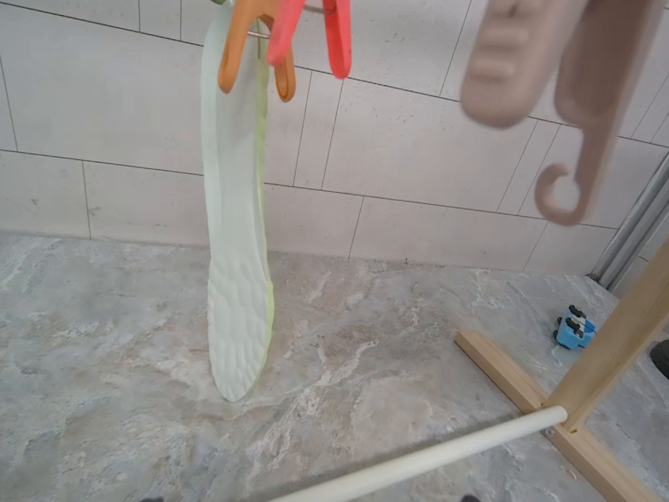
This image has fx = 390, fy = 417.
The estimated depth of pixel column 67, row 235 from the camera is 43 cm.
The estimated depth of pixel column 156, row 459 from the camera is 22 cm.
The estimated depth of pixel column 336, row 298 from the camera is 42 cm.
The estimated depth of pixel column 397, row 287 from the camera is 47 cm.
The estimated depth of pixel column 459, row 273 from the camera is 54 cm.
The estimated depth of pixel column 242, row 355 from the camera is 25 cm.
